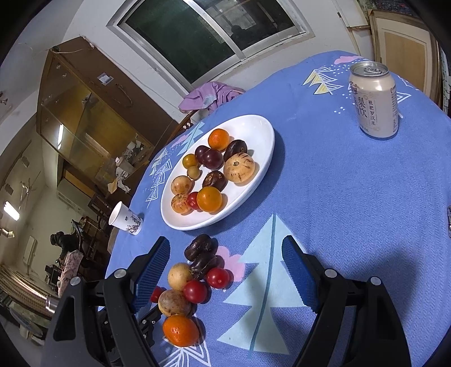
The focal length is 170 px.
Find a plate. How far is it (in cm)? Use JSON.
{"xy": [252, 129], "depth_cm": 31.5}
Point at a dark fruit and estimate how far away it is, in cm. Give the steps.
Location: (237, 145)
Endpoints: (224, 153), (246, 144)
Apparent size = sqrt((246 - 224)^2 + (153 - 144)^2) = 24 px
Physical size: about 3.8 cm
Depth = focal length * physical size / apparent size = 170 * 3.8 / 24 = 26.9 cm
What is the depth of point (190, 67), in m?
1.195
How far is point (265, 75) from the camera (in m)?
1.067
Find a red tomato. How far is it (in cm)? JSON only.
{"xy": [218, 278], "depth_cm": 18.1}
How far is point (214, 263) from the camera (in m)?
0.200
